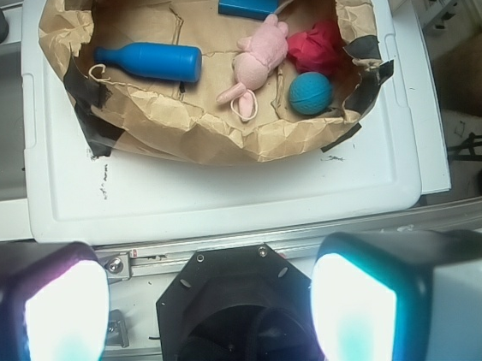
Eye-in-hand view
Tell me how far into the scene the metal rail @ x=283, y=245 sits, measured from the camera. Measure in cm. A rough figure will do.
The camera is 28 cm from the metal rail @ x=283, y=245.
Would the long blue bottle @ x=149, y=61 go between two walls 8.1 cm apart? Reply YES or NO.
YES.
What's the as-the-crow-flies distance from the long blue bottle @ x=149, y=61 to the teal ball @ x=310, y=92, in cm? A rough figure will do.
About 15 cm apart.
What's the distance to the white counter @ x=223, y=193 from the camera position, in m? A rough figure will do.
It's roughly 0.28 m from the lens.
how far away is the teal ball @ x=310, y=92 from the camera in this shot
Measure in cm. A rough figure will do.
It's 26 cm away.
